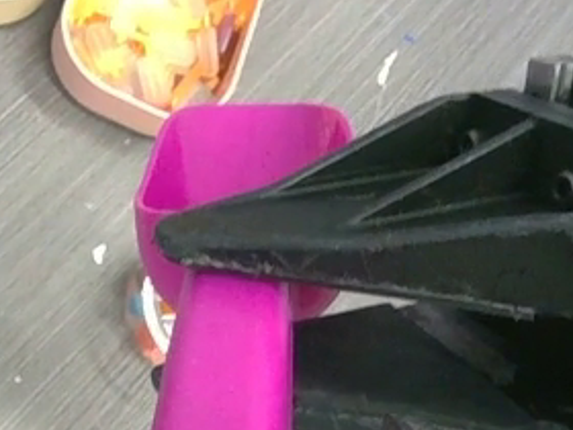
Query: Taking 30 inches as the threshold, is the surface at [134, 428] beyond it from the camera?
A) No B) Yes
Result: A
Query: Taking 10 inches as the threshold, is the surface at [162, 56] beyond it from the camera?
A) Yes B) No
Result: A
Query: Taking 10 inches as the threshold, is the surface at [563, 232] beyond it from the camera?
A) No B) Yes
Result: A
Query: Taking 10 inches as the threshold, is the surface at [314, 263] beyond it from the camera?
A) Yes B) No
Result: B
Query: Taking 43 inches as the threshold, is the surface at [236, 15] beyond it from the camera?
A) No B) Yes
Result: A
